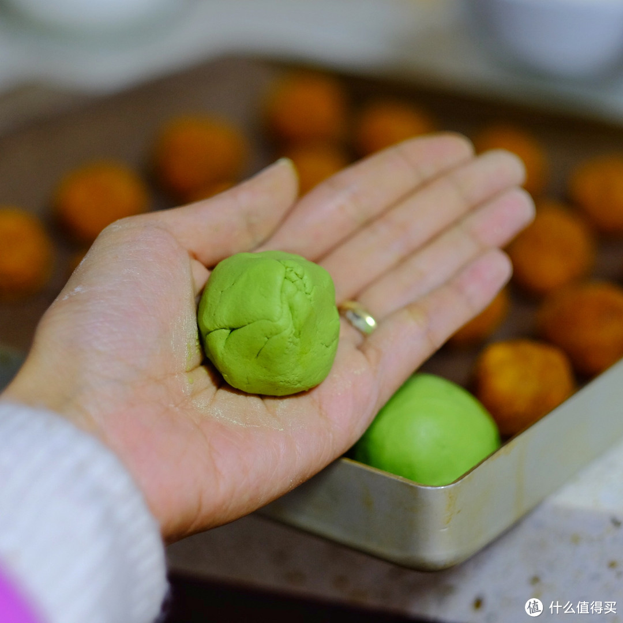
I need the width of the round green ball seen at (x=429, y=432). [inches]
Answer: Probably around 1.7 inches.
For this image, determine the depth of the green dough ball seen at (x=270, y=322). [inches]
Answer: It's roughly 12.5 inches from the lens.
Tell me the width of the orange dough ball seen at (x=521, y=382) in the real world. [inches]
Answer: Best guess: 1.3 inches.
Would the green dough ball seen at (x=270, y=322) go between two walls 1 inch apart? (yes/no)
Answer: No
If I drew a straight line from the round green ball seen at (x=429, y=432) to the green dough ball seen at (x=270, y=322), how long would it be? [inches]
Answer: Estimated: 2.4 inches.
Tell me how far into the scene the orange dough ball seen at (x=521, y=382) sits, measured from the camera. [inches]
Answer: The orange dough ball seen at (x=521, y=382) sits about 14.3 inches away.
